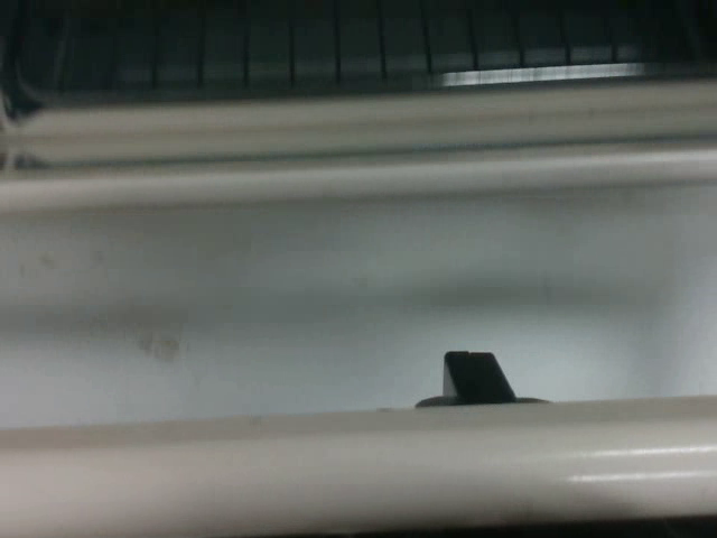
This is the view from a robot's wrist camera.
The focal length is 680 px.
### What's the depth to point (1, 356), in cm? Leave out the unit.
32.1

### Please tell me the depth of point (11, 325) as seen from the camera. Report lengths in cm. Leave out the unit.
32.7

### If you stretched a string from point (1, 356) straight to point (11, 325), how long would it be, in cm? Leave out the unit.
1.6

